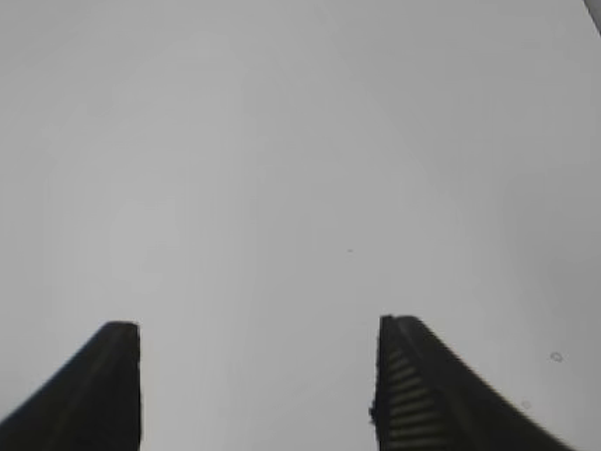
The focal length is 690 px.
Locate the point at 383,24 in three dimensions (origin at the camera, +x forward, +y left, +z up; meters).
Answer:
(0.530, -0.063, 0.154)

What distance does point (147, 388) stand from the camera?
1.139ft

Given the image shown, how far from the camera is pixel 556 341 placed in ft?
1.282

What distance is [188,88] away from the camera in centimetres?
46.9

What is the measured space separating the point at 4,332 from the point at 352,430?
0.612 ft

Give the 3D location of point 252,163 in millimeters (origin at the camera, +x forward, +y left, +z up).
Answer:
(438, 31, 40)

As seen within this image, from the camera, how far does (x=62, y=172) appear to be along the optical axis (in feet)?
1.369

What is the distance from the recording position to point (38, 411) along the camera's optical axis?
0.281 ft

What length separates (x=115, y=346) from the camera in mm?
103

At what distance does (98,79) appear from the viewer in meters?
0.465

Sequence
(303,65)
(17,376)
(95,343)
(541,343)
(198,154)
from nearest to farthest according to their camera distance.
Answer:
(95,343) → (17,376) → (541,343) → (198,154) → (303,65)

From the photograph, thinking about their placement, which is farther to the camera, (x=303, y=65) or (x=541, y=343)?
(x=303, y=65)

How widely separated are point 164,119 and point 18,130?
0.301 feet

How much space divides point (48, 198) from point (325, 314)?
179 mm

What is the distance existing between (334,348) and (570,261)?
0.521ft

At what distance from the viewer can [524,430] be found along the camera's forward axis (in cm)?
8.4

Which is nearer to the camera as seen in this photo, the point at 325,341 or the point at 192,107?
the point at 325,341

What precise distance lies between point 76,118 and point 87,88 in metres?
0.028

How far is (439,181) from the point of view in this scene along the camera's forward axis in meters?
0.447

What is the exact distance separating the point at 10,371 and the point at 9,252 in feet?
0.236

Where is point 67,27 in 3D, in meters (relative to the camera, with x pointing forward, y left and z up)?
(0.491, 0.168, 0.143)

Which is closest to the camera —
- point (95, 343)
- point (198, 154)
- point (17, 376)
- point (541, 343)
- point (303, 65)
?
point (95, 343)
